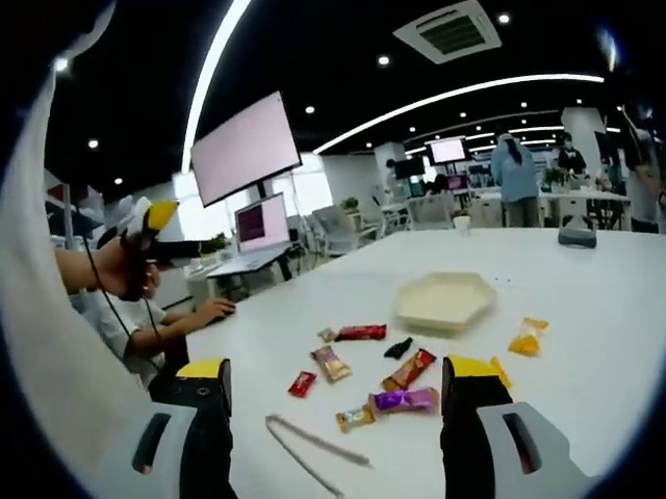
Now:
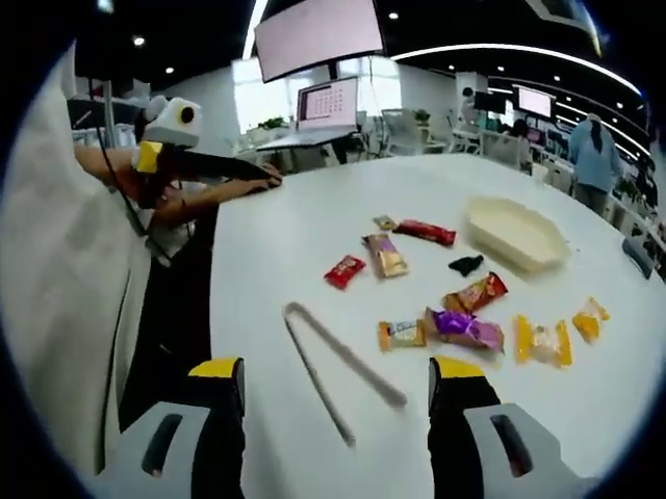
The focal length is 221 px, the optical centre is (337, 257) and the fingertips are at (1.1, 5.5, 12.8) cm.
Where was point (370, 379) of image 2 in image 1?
[340, 453]
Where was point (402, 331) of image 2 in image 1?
[352, 415]
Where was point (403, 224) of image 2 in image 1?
[341, 332]
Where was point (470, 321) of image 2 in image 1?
[403, 394]
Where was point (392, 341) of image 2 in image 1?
[349, 424]
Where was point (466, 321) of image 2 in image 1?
[399, 395]
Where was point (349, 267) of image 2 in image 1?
[304, 380]
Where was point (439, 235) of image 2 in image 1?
[372, 333]
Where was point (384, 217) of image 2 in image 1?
[326, 330]
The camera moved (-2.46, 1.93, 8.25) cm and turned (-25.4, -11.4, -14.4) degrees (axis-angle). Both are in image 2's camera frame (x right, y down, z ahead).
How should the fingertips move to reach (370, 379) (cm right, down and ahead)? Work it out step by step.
In image 1: (340, 453)
Lens distortion: too large to triangulate
Estimated depth ~ 15.4 cm
Right of the camera ~ 2.6 cm
Down from the camera ~ 9.6 cm
From the fingertips = (right, down, depth) - fingertips = (2.6, 9.6, 15.4) - (1.1, 5.5, 12.8) = (1.5, 4.1, 2.6) cm
Between the fingers? no
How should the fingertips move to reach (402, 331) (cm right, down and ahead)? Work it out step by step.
In image 1: (352, 415)
Lens distortion: too large to triangulate
Estimated depth ~ 17.6 cm
Right of the camera ~ 5.6 cm
Down from the camera ~ 6.3 cm
From the fingertips = (right, down, depth) - fingertips = (5.6, 6.3, 17.6) - (1.1, 5.5, 12.8) = (4.5, 0.8, 4.8) cm
Between the fingers? no
